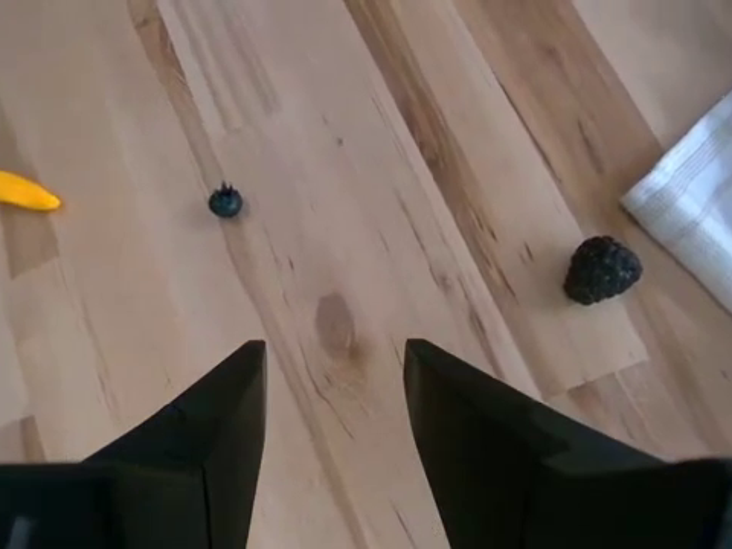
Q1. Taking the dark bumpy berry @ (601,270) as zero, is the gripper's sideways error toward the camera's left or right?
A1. Left.

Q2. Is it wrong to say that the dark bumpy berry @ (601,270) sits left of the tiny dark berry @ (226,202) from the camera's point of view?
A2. Yes.

